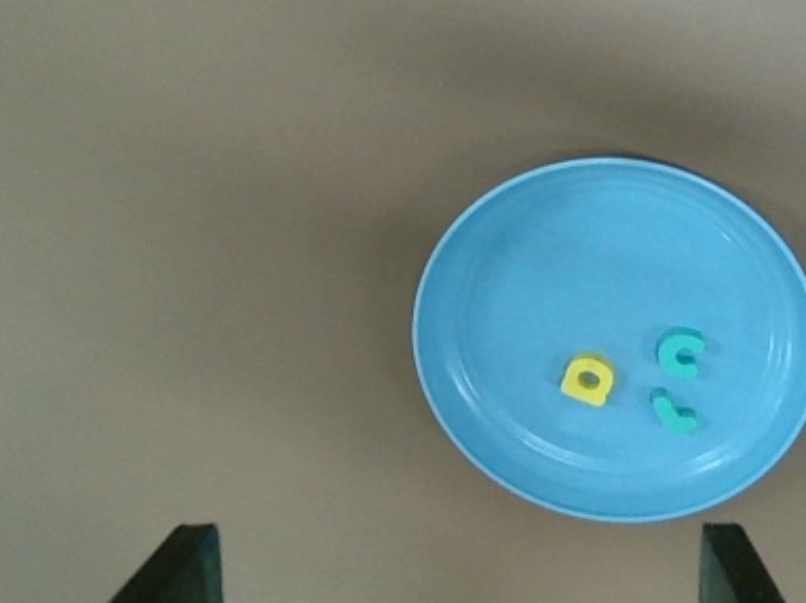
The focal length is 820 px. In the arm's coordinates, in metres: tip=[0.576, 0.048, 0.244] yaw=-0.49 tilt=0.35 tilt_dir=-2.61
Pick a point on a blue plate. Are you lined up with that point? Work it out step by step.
Blue plate: pixel (608, 254)
Spot straight below the gripper: (587, 175)
Gap right in the image ≈ 0.010 m
Gap up in the image ≈ -0.041 m
Image right, in the arm's axes = (cos(yaw), sin(yaw)) = (cos(-0.49), sin(-0.49)) = (0.882, -0.471)
Image up, in the arm's axes = (-sin(yaw), cos(yaw)) = (0.471, 0.882)
Move = gap right · image right + gap up · image up = 0.010 · (0.882, -0.471) + (-0.041) · (0.471, 0.882) = (-0.010, -0.041) m
New position = tip + move = (0.576, 0.048) + (-0.010, -0.041) = (0.566, 0.007) m
Distance to move = √((-0.010)² + (-0.041)²) = 0.042 m
Lined up (within 0.02 m)? 0.042 ≥ 0.02, so no
